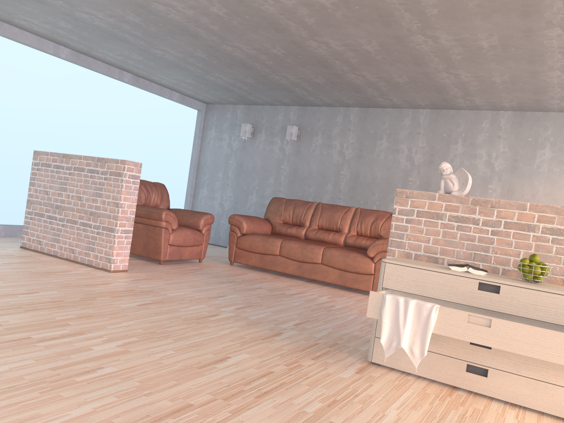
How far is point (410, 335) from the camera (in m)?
2.472
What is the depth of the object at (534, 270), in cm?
264.2
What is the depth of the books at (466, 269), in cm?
275.0
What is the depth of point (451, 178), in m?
3.115
